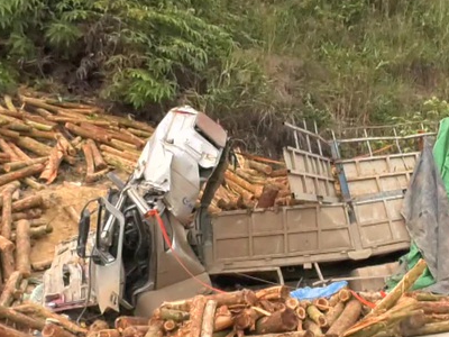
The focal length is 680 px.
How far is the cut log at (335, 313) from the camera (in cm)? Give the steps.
Edges: (343, 302), (323, 327)
Physical span ~ 32.7 cm
Apparent span = sqrt((343 - 323)**2 + (327 - 302)**2) = 32 px
Depth = focal length * physical span / apparent span = 680 * 32.7 / 32 = 694.9 cm
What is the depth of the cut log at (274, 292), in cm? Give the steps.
Edges: (255, 296), (289, 290)
Physical span ~ 35.9 cm
Apparent span = sqrt((289 - 255)**2 + (296 - 290)**2) = 35 px
Depth = focal length * physical span / apparent span = 680 * 35.9 / 35 = 697.5 cm
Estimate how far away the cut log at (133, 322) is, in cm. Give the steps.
Edges: (114, 323), (149, 319)
Physical span ~ 39.8 cm
Apparent span = sqrt((149 - 114)**2 + (323 - 319)**2) = 35 px
Depth = focal length * physical span / apparent span = 680 * 39.8 / 35 = 773.3 cm
